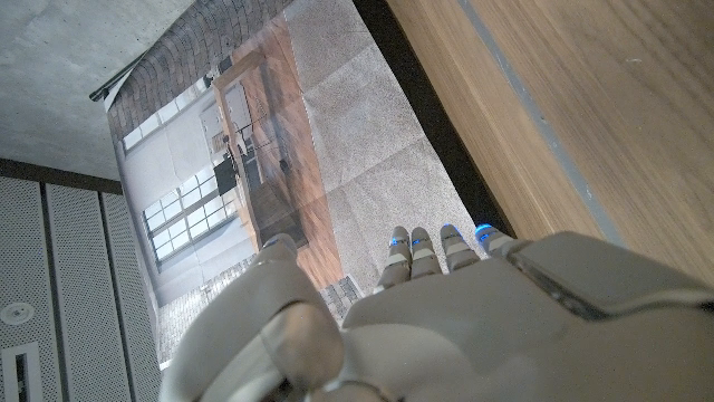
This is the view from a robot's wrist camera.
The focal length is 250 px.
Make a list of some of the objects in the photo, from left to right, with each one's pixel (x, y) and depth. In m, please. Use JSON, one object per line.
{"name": "grey perforated panel", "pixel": [96, 369], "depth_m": 1.009}
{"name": "grey perforated panel", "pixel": [135, 318], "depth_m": 1.173}
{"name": "brown wooden panel", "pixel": [501, 137], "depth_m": 0.333}

